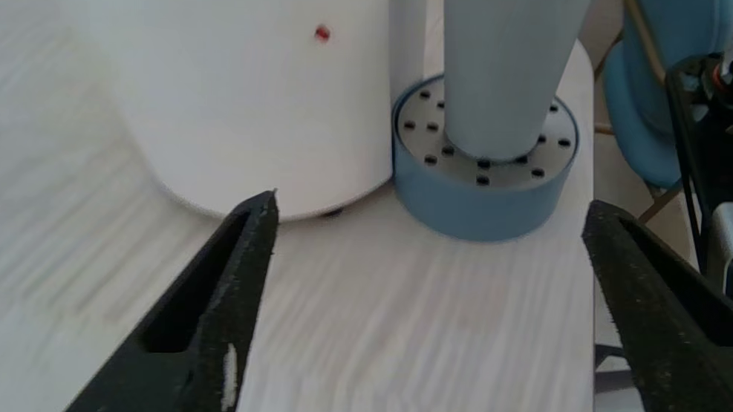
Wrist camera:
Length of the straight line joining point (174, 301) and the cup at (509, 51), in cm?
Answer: About 19.9 centimeters.
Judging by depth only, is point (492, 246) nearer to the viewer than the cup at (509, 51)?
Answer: No.
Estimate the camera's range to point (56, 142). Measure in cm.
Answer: About 41.6 centimeters.
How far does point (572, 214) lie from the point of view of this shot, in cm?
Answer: About 32.3 centimeters.
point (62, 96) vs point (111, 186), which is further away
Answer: Point (62, 96).
